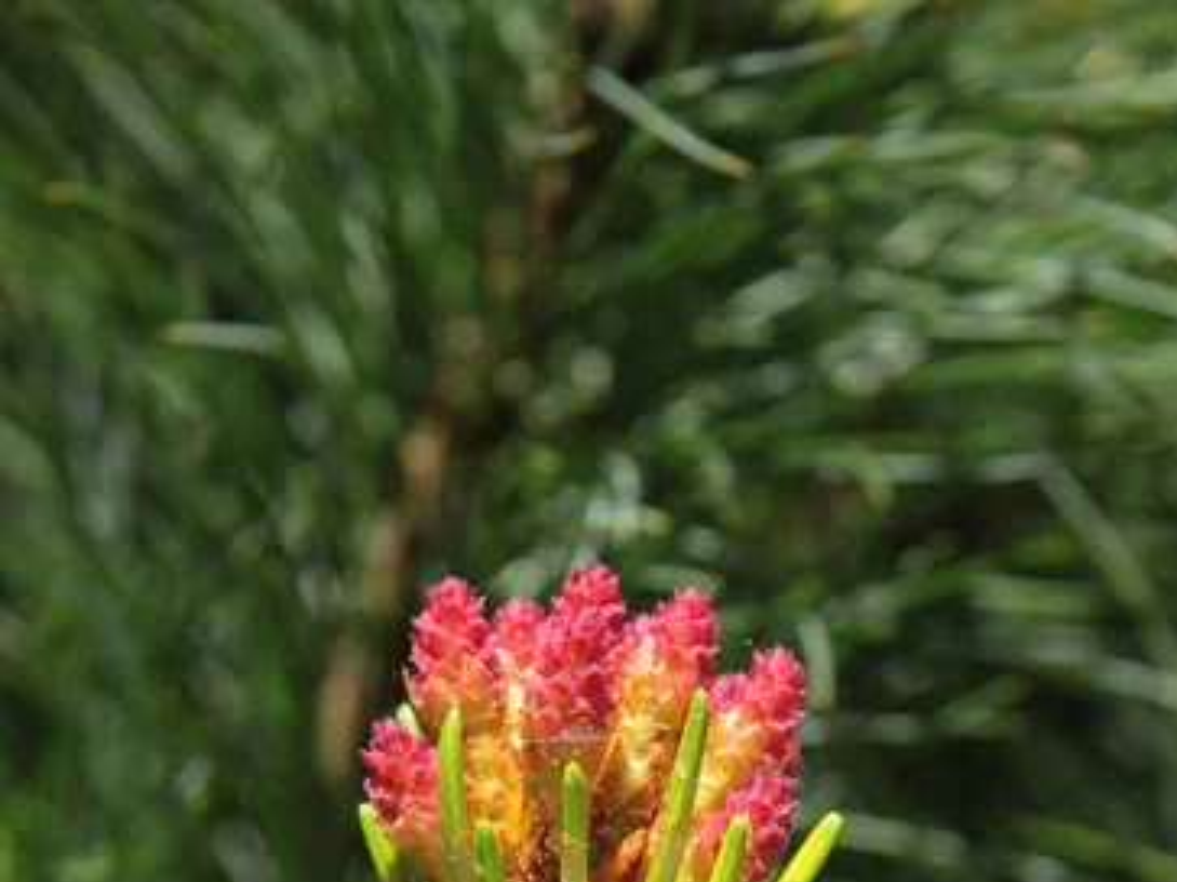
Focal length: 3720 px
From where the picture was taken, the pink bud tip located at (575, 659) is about 10.0 inches away.
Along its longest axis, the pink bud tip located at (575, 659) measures 0.5 inches.
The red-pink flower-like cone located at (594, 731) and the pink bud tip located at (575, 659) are 0.2 inches apart.
